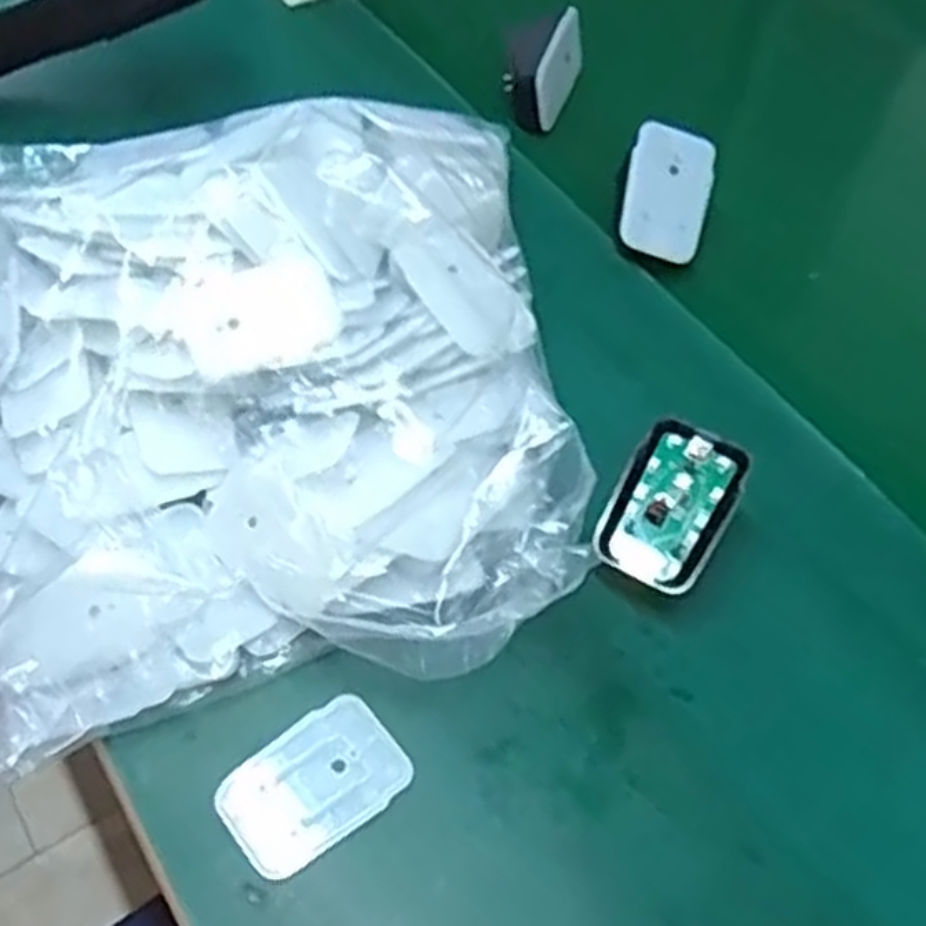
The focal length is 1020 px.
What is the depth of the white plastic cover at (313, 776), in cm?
39.3
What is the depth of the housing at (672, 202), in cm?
53.2
